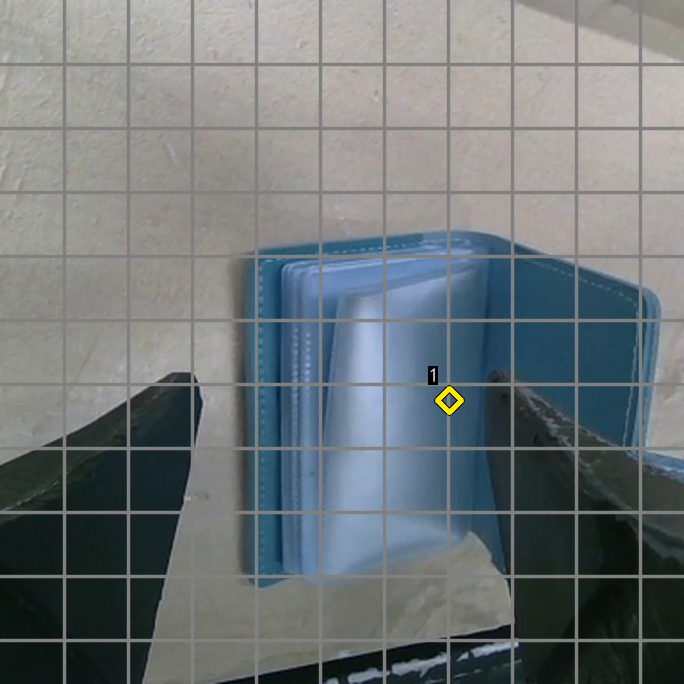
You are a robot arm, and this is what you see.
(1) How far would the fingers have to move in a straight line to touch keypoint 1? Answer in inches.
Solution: ~2.6in
